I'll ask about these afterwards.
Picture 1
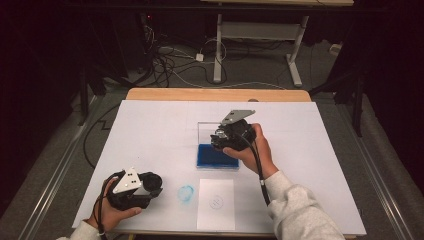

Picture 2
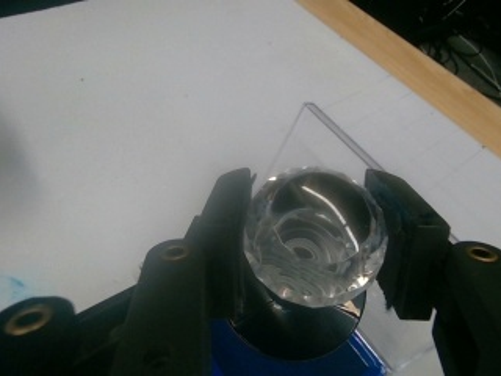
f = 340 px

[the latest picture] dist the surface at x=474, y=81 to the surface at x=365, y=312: 1698 millimetres
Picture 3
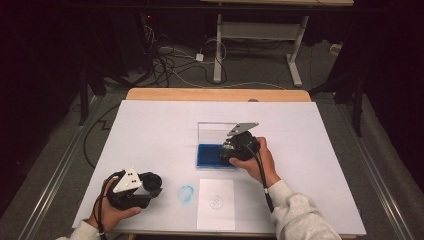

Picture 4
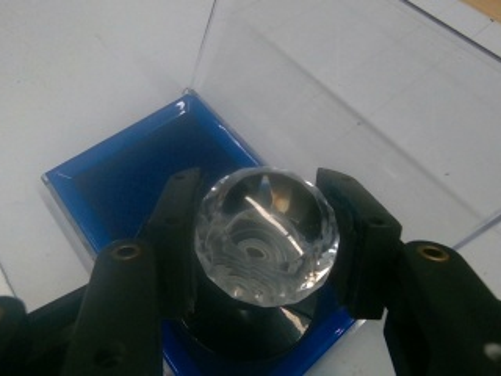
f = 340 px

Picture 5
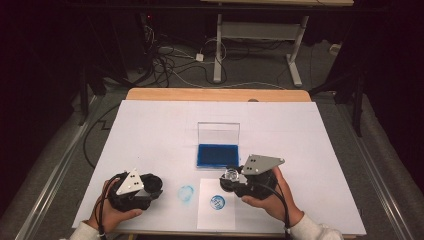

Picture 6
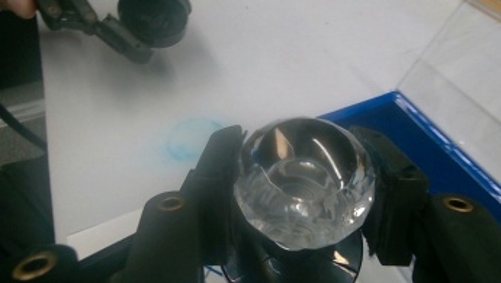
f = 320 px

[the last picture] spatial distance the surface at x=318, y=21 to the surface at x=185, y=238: 352 millimetres
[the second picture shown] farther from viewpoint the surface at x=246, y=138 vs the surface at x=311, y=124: the surface at x=246, y=138
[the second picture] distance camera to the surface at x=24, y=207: 250 millimetres
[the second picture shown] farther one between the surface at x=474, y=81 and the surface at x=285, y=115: the surface at x=474, y=81
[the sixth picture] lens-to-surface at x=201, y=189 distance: 77 millimetres
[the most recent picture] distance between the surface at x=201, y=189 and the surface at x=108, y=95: 239 millimetres
